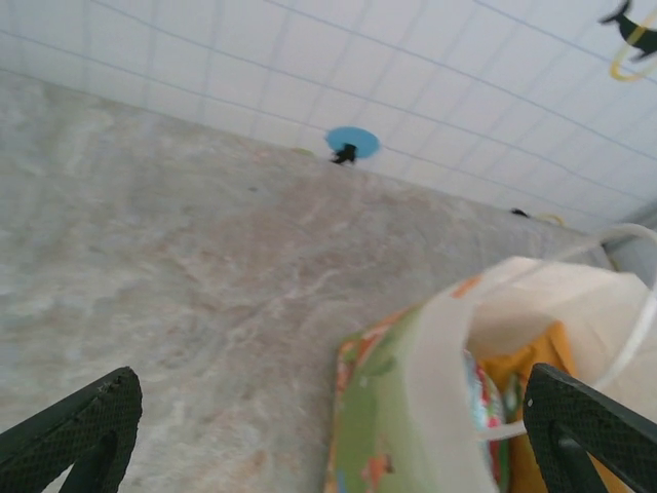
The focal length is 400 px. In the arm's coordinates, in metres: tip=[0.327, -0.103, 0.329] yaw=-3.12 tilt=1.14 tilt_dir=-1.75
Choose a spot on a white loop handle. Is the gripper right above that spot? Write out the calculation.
White loop handle: pixel (503, 431)
Spot straight below the gripper: (181, 491)
Error right in the image ≈ 0.187 m
Error up in the image ≈ 0.028 m
Image right, in the arm's axes = (cos(yaw), sin(yaw)) = (cos(-3.12), sin(-3.12)) = (-1.000, -0.022)
Image up, in the arm's axes = (-sin(yaw), cos(yaw)) = (0.022, -1.000)
Move = error right × image right + error up × image up = 0.187 × (-1.000, -0.022) + 0.028 × (0.022, -1.000) = (-0.186, -0.032) m
Goal = tip + move = (0.327, -0.103) + (-0.186, -0.032) = (0.141, -0.135) m
Distance to move = √((-0.186)² + (-0.032)²) = 0.189 m
Lined up (within 0.02 m)? 0.189 ≥ 0.02, so no
